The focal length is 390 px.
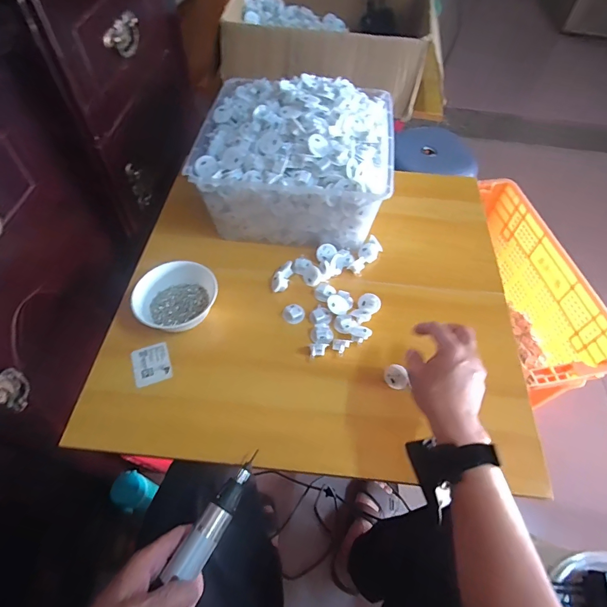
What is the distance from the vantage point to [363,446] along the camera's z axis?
1.593 feet

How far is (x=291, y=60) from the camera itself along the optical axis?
78.2cm

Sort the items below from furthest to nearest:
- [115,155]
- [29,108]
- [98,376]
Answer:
1. [115,155]
2. [98,376]
3. [29,108]

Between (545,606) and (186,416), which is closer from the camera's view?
(545,606)

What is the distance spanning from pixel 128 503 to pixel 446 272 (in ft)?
2.264

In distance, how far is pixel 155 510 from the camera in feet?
1.584

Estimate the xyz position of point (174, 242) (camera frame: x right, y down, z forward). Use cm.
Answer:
(-23.9, -11.2, 72.6)

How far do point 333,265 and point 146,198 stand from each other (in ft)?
1.134

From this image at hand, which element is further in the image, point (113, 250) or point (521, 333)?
point (521, 333)

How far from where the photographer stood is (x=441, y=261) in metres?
0.683

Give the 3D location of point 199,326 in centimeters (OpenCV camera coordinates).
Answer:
(-15.3, 3.4, 58.0)

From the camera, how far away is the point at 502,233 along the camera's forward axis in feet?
3.579

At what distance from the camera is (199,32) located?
133.4 centimetres

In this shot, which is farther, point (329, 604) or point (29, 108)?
point (329, 604)

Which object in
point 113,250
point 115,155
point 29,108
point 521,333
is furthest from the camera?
point 521,333

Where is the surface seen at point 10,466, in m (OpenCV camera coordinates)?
(-0.457, 0.254, 0.613)

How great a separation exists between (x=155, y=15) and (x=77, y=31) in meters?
0.207

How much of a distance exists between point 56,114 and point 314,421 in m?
0.491

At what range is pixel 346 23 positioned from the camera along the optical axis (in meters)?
0.941

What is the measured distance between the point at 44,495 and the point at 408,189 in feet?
2.783

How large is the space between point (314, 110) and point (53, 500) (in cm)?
76.5

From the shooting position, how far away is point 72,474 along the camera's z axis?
0.690 m

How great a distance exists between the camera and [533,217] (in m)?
0.974
